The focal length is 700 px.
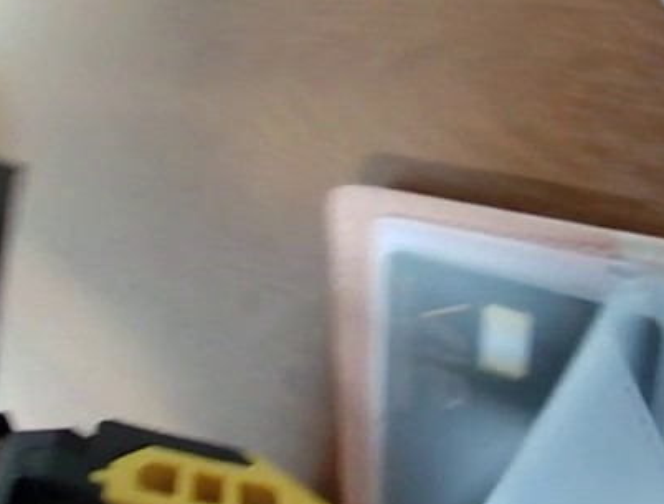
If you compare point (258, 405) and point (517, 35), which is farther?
point (258, 405)

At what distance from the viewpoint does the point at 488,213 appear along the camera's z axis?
124 mm

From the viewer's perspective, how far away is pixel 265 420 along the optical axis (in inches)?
7.40

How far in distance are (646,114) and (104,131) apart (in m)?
0.19

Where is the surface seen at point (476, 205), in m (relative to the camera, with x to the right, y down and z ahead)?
(0.026, -0.008, 0.126)

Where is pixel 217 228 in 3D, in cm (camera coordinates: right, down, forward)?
(-3.2, -0.6, 19.0)

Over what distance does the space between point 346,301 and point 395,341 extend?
0.056ft

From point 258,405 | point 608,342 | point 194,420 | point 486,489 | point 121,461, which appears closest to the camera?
point 608,342

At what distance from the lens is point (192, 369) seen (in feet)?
0.70

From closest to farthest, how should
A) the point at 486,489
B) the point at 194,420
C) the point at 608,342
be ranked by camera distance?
the point at 608,342 → the point at 486,489 → the point at 194,420

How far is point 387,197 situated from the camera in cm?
14.1

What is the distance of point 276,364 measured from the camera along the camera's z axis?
17.9cm

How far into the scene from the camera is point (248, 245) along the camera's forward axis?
0.590 feet

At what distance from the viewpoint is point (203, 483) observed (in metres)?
0.15

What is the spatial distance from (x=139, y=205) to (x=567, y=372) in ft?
0.51

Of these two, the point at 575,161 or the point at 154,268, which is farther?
the point at 154,268

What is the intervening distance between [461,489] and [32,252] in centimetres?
25.9

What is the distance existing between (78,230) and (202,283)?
0.315 feet

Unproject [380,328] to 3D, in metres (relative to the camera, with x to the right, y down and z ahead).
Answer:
(0.010, 0.016, 0.147)

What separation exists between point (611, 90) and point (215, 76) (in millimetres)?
111

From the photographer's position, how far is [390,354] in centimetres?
14.5

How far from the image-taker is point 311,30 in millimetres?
151

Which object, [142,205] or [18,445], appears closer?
[18,445]
